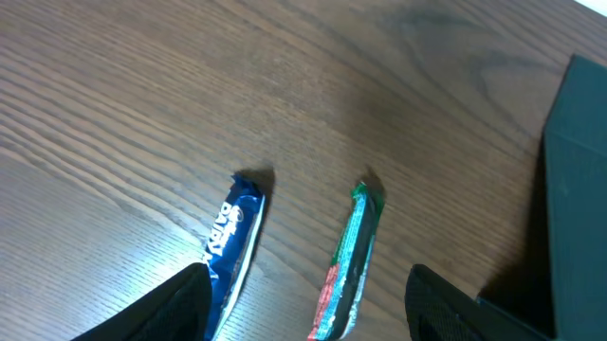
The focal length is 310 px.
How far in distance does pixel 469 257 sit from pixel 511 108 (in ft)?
0.467

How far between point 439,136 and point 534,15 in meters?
0.148

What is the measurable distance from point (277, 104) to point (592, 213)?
27.6 cm

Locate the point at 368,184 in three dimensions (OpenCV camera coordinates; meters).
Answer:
(0.055, 0.012, 0.273)

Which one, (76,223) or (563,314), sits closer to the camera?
(563,314)

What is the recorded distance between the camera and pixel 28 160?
25.9 centimetres

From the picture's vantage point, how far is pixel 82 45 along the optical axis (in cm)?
26.4

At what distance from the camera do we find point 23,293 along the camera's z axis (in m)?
0.257

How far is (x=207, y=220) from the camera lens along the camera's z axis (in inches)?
10.44

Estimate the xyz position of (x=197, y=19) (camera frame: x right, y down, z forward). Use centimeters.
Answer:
(-9.5, -13.4, 26.9)

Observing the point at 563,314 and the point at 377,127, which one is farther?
the point at 377,127

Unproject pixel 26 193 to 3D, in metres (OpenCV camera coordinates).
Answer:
(-0.237, 0.019, 0.258)

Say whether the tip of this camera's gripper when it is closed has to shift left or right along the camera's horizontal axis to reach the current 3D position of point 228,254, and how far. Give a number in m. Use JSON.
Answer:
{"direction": "left", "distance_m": 0.060}

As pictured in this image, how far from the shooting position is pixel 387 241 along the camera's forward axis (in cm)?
27.3

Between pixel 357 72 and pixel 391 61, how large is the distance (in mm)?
33

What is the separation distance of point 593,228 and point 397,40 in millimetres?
222

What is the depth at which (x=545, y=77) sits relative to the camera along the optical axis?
284 millimetres

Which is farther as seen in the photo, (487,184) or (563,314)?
(487,184)

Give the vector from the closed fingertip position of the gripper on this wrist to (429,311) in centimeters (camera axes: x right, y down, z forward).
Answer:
(3.2, 0.2, -1.7)

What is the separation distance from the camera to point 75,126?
0.262 meters

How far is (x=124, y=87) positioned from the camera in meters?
0.265

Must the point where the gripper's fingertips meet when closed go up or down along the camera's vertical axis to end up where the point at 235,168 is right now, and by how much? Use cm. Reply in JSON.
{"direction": "up", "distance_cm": 3.6}

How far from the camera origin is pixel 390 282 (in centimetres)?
27.2

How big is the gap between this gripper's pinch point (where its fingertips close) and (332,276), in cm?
16.6

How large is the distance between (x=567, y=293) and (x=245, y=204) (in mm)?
238
